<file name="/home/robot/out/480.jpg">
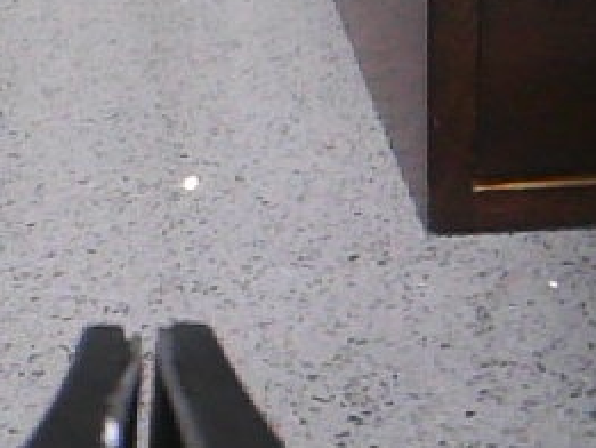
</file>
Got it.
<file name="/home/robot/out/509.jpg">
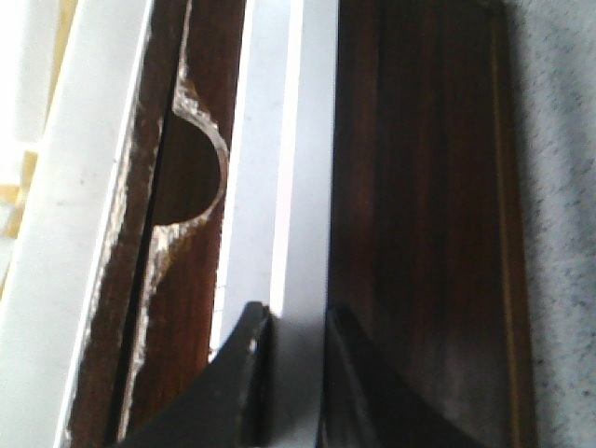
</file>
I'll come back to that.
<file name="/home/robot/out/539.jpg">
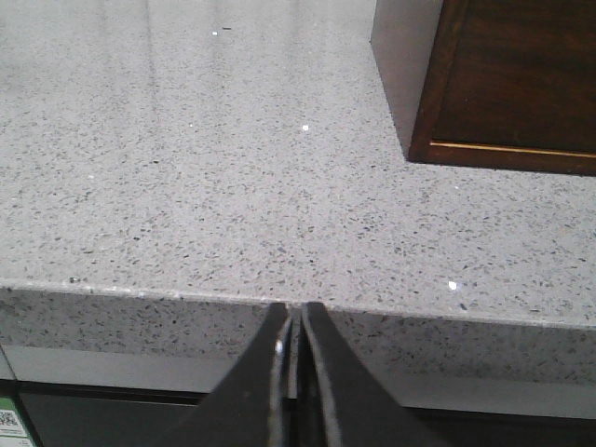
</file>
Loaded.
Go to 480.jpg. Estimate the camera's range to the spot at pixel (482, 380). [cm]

About 26.0 cm.

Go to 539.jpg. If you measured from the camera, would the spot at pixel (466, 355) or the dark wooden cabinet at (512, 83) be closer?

The spot at pixel (466, 355) is the nearer one.

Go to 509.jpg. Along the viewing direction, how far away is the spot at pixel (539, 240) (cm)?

Roughly 24.6 cm.

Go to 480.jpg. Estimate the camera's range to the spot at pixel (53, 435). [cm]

8.9 cm, roughly.

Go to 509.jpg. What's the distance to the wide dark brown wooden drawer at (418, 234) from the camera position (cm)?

I'd say 22.1 cm.

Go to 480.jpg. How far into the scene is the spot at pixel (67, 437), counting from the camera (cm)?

It's 8.8 cm away.

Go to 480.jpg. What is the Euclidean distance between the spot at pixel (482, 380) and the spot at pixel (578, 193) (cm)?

They're about 6.9 cm apart.

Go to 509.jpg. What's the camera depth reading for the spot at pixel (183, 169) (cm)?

About 18.7 cm.

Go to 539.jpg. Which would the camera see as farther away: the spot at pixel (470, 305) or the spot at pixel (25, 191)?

The spot at pixel (25, 191) is further.

